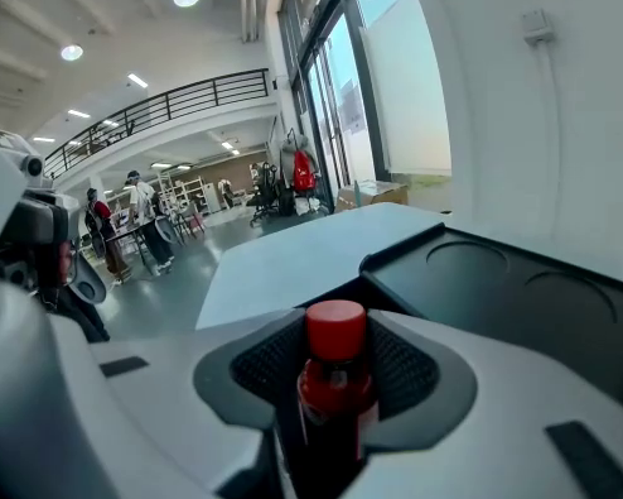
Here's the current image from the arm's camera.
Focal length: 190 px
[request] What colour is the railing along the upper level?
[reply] Black
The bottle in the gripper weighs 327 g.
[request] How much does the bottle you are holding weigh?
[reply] 327 g
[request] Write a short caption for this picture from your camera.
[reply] Gripper holding a bottle in a workshop
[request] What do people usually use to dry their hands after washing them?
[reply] A towel
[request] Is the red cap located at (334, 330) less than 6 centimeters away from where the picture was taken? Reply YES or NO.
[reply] NO
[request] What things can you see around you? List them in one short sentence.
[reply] I can see a capped bottle in a gripper, a white table, a black tray, people, a balcony railing and large windows.
